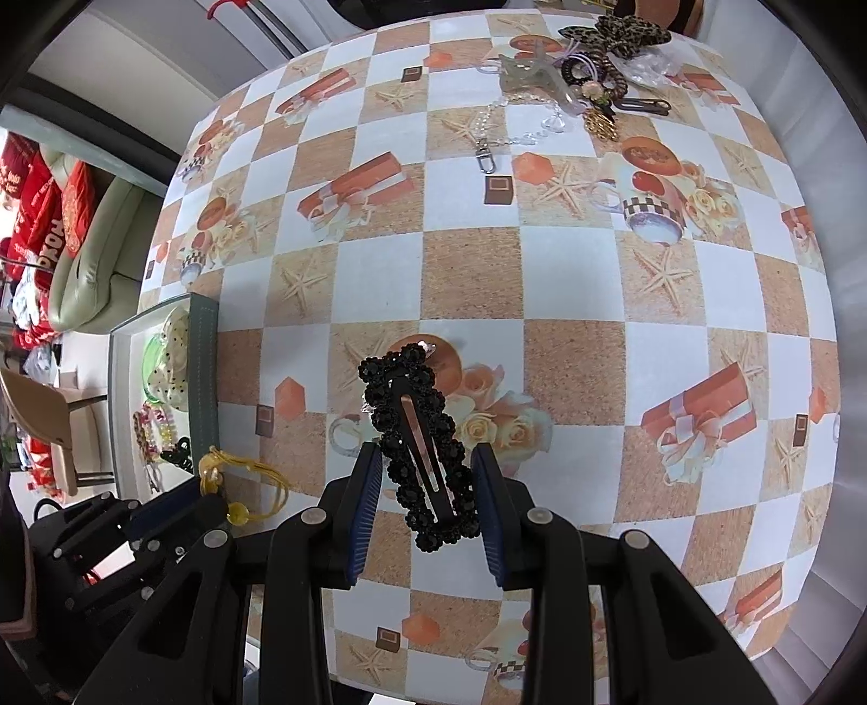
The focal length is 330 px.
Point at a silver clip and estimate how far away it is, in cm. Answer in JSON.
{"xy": [483, 153], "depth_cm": 21.0}
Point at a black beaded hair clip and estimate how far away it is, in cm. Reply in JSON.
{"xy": [399, 380], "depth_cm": 12.7}
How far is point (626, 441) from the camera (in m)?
0.18
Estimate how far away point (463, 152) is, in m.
0.21
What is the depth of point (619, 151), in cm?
18.2
